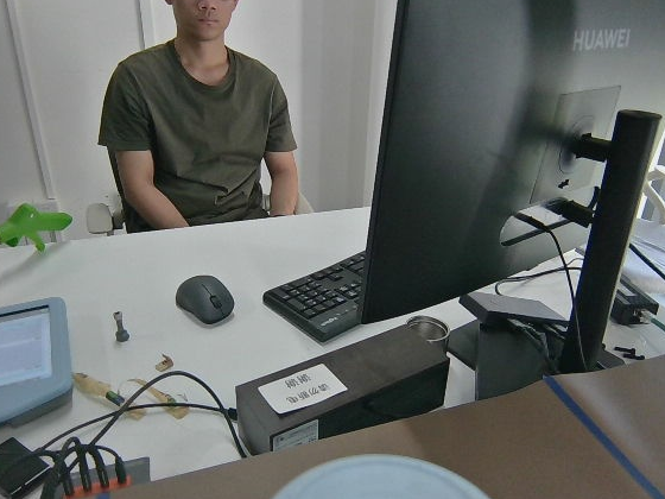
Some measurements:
[request] Could you estimate how much farther pixel (151, 52) is from the camera than pixel (588, 442)?
(A) 1814 mm (B) 912 mm
[reply] B
[request] Could you estimate how much farther pixel (279, 248) is from the camera than pixel (173, 384)?
(A) 327 mm (B) 42 mm (C) 166 mm (D) 84 mm
[reply] A
[request] Could you estimate how much farther pixel (57, 140) is from the camera than pixel (320, 366)?
(A) 2442 mm (B) 4157 mm (C) 842 mm (D) 1434 mm
[reply] D
[request] Work out how far pixel (42, 418) is from the camera's viewpoint.
(A) 321 mm (B) 601 mm (C) 171 mm
[reply] B
[request] I want to know how far pixel (57, 140) is from pixel (42, 418).
(A) 3551 mm (B) 1698 mm (C) 812 mm
[reply] B
